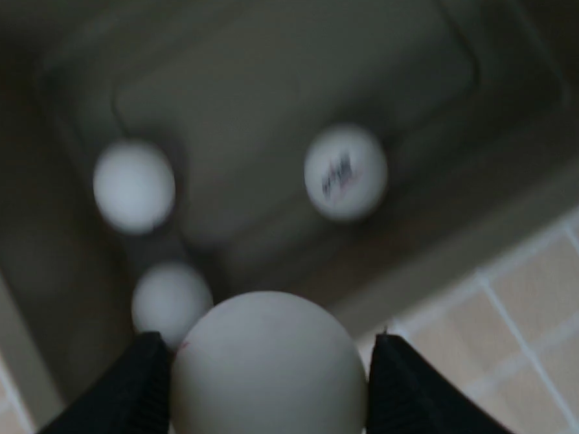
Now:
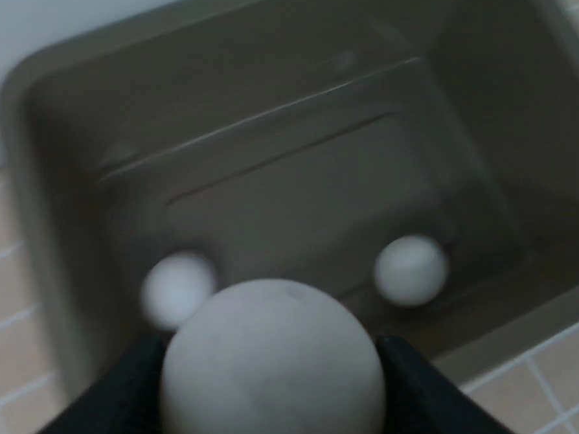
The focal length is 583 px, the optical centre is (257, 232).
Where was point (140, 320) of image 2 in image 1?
[99, 220]
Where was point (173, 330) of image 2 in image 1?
[133, 231]
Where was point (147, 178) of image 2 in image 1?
[88, 56]
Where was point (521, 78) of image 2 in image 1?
out of view
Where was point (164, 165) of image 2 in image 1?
[105, 37]
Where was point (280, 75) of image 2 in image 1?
out of view
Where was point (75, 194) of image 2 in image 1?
out of view
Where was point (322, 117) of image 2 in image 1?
out of view
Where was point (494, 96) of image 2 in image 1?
out of view
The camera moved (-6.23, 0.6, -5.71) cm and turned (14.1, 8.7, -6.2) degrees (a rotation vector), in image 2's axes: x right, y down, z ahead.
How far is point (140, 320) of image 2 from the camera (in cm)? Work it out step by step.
In image 1: (99, 220)
Lens distortion: small
Corrected for the turn = (99, 220) rotated by (-14.1, -8.7, 6.2) degrees = (-12, 345)
Disparity in x = -12 - 140 = -152 px
Pixels from centre = -12 - 257 = -269 px
Depth = (focal length * move right - pixels from centre * move ahead) / disparity = (583 * (-6.23) - (-269) * (-5.71)) / (-152) = (-3632.09 - 1535.99) / (-152) = -5168.08 / (-152) = 34.0 cm
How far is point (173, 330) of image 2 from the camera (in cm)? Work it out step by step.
In image 1: (133, 231)
Lens distortion: small
Corrected for the turn = (133, 231) rotated by (-14.1, -8.7, 6.2) degrees = (24, 361)
Disparity in x = 24 - 173 = -149 px
Pixels from centre = 24 - 257 = -233 px
Depth = (focal length * move right - pixels from centre * move ahead) / disparity = (583 * (-6.23) - (-233) * (-5.71)) / (-149) = (-3632.09 - 1330.43) / (-149) = -4962.52 / (-149) = 33.3 cm
